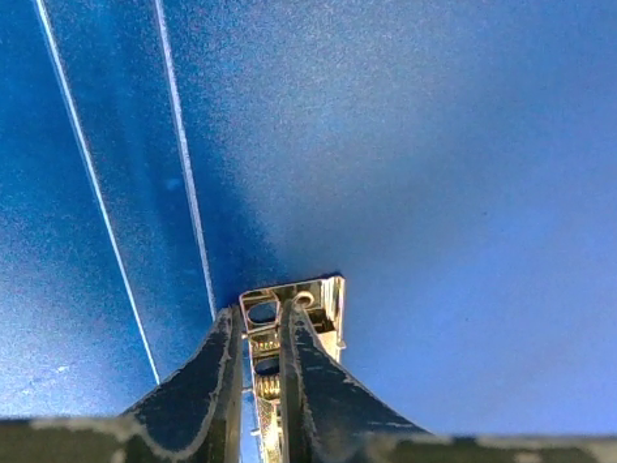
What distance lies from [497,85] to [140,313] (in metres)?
0.096

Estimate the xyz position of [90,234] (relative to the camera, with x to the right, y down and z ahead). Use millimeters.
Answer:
(-46, 1, 117)

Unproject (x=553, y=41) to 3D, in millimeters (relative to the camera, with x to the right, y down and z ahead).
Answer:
(51, -39, 122)

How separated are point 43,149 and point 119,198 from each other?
0.018 meters

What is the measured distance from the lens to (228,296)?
141 millimetres

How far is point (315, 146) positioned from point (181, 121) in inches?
1.14

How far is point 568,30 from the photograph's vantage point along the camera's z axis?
121mm

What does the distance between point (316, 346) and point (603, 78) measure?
0.089 meters

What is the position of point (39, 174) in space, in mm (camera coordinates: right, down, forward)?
(-51, -11, 105)

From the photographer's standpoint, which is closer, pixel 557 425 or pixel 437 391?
pixel 437 391

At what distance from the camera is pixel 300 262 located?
14.1 centimetres

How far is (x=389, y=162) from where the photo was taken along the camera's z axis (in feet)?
0.424

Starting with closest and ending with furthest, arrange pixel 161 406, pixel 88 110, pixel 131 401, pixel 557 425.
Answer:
pixel 161 406 < pixel 88 110 < pixel 131 401 < pixel 557 425

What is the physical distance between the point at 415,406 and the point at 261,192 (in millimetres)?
112

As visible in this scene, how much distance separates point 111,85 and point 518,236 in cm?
11.2

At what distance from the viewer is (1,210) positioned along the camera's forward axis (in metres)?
0.107

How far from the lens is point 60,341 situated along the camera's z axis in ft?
0.428

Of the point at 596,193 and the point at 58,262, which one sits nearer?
the point at 58,262

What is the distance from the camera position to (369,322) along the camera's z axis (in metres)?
0.161

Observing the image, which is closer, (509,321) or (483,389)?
(509,321)

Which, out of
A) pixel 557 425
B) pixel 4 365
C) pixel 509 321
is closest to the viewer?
pixel 4 365

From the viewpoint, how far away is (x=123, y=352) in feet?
0.456

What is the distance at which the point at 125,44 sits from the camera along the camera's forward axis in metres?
0.096
